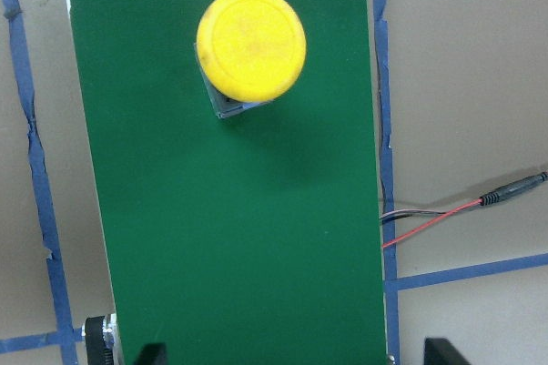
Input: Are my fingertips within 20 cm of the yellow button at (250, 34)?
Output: yep
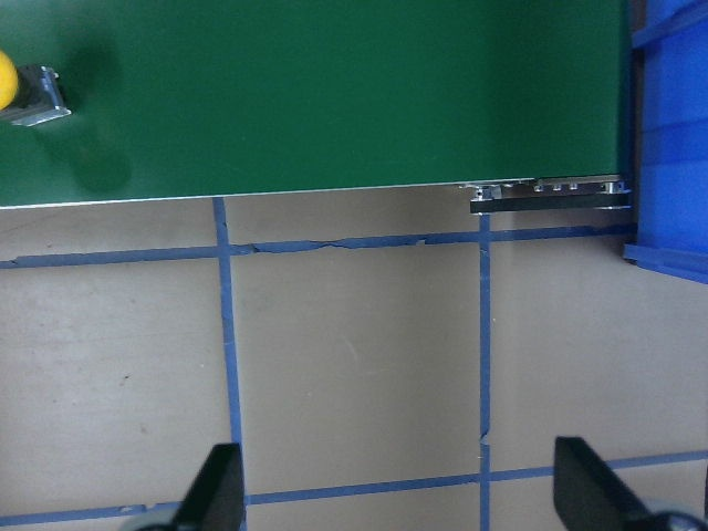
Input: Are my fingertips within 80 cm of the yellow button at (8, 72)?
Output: yep
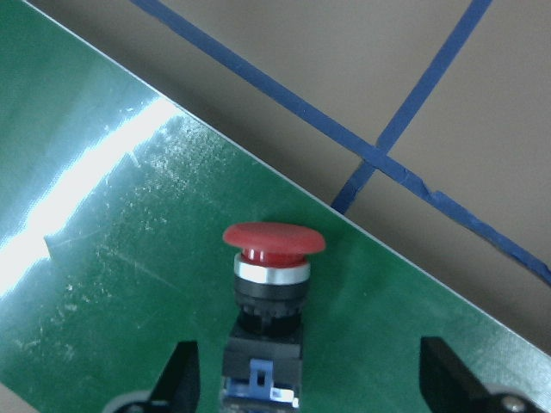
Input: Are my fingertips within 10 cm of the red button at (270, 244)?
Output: yep
